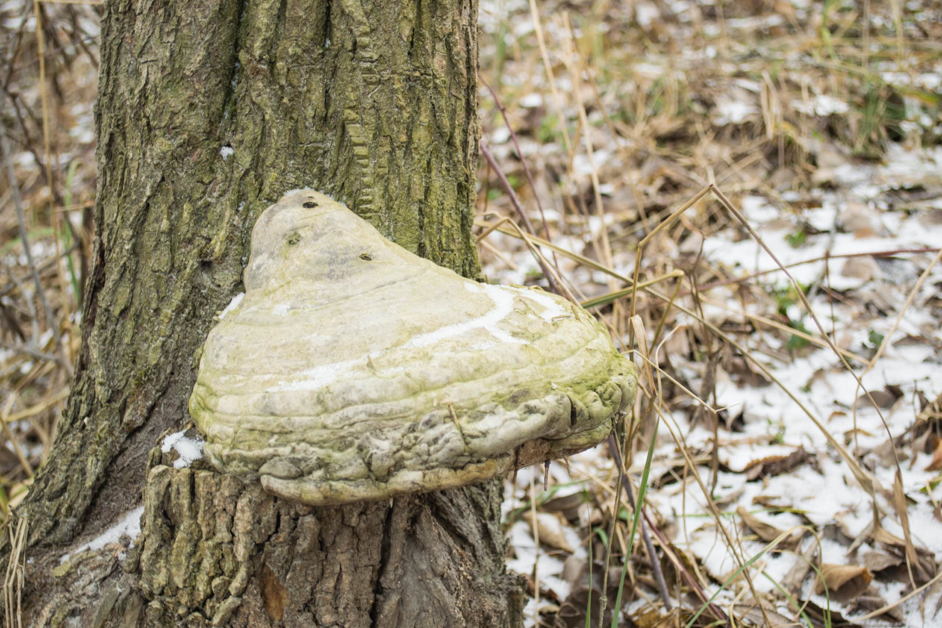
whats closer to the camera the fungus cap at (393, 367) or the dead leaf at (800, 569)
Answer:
It's the fungus cap.
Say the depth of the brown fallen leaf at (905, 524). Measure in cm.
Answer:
The camera is 58.0 centimetres from the brown fallen leaf at (905, 524).
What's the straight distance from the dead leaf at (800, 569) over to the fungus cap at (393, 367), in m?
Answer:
My estimate is 0.442 metres.
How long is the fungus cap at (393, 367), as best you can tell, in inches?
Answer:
Around 8.5 inches, longest side.
